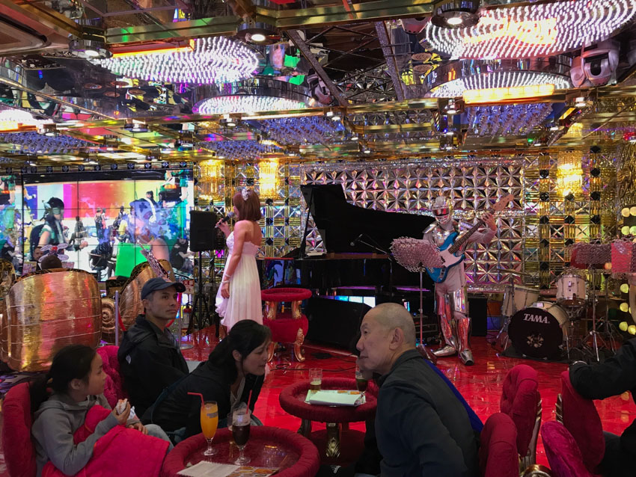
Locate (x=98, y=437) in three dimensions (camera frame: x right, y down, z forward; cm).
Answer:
(-94, 85, 223)

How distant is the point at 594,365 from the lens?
7.72 ft

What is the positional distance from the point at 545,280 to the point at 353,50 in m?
7.22

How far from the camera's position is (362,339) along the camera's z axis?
2.20 meters

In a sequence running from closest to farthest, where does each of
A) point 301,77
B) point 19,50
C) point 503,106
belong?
point 19,50 → point 301,77 → point 503,106

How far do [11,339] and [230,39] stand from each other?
335cm

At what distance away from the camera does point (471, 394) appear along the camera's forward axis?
577cm

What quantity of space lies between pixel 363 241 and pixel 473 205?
361 centimetres

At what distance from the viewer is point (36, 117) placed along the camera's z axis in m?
7.98

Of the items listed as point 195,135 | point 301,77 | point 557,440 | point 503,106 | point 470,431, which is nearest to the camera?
point 470,431

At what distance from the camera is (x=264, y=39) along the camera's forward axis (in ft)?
14.4

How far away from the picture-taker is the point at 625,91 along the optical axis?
21.5 feet

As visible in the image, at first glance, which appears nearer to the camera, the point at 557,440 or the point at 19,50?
the point at 557,440

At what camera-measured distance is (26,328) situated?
460 cm

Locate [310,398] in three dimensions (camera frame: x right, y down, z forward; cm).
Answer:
(-5, 99, 322)

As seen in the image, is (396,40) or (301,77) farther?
(301,77)

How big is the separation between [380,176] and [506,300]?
398 cm

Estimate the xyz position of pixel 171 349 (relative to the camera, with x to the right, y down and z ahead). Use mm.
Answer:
(-961, 730, 3434)

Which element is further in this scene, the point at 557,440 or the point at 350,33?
the point at 350,33

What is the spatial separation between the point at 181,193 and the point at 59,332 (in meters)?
7.97

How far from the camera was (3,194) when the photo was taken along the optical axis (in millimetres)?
13281

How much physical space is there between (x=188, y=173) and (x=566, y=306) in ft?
28.3

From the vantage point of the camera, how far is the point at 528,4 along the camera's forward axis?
4062 mm
